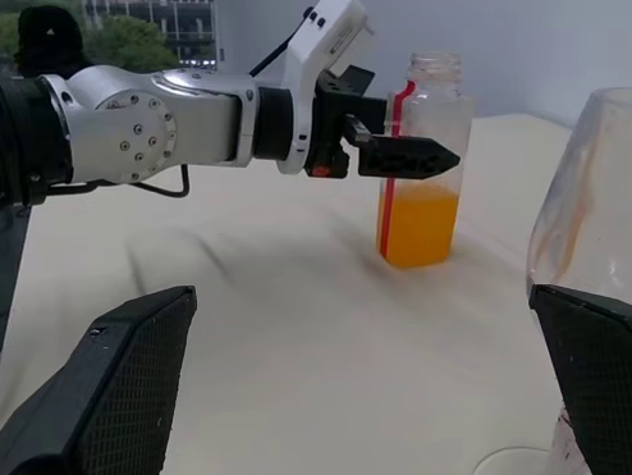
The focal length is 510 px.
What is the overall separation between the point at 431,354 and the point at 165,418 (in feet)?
0.819

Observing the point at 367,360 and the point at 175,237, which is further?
the point at 175,237

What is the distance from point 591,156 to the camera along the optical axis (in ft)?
0.486

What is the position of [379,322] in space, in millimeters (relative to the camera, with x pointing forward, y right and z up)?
(339, 43, -57)

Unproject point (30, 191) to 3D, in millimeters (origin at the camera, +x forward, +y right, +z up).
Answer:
(273, -156, 25)

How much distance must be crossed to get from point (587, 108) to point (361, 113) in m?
0.209

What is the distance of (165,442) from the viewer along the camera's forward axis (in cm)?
8.4

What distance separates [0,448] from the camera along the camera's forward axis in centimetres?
5.6

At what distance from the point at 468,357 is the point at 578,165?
7.16 inches

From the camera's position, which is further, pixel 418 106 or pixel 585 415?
pixel 418 106

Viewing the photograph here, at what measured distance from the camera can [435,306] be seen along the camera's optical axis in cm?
35.7

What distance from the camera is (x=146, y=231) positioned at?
1.469 feet

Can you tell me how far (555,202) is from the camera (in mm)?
161

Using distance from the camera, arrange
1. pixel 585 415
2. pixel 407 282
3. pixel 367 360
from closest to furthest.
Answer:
pixel 585 415, pixel 367 360, pixel 407 282

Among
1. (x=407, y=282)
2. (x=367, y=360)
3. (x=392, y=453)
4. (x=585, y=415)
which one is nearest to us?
(x=585, y=415)

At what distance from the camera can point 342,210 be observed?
0.503 m

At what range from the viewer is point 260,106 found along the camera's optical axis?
0.332m

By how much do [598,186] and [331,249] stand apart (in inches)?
11.56

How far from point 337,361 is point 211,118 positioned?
17.0 cm

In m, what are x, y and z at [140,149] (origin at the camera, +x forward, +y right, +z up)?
(0.299, -0.104, 0.052)

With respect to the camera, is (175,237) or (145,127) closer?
(145,127)

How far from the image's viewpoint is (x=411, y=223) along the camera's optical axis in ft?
1.291

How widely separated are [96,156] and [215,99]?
0.260ft
